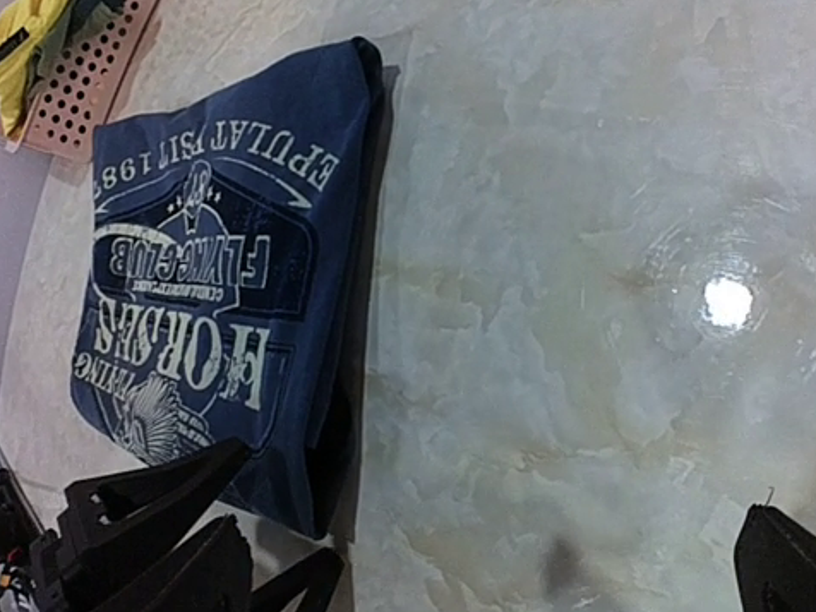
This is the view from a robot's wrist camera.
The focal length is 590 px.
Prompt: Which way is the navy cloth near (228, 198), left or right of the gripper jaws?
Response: left

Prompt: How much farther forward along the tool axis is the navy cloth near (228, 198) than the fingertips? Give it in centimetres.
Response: 20.8 centimetres

